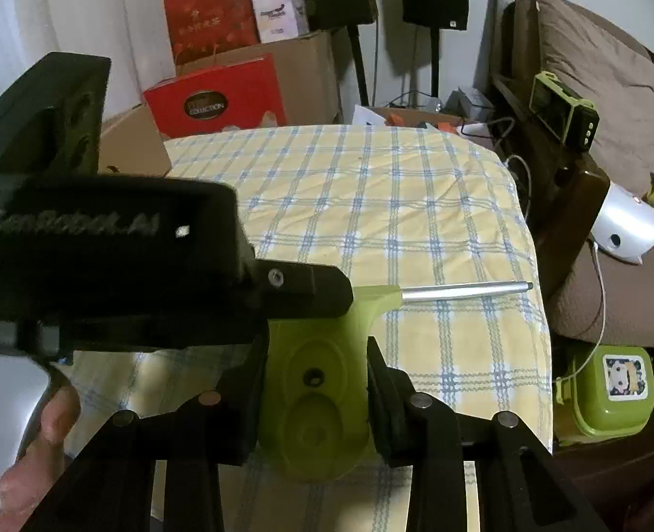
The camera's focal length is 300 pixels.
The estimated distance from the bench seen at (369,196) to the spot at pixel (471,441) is 20.1 cm.
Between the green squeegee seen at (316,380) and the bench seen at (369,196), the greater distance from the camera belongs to the bench.
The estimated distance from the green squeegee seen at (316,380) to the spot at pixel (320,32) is 78.8 cm.
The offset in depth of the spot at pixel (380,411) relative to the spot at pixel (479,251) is -10.6 cm.
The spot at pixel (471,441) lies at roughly 6.3 cm from the camera.
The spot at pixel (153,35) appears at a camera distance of 47.8 cm.
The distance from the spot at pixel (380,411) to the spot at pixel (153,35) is 85.9 cm.
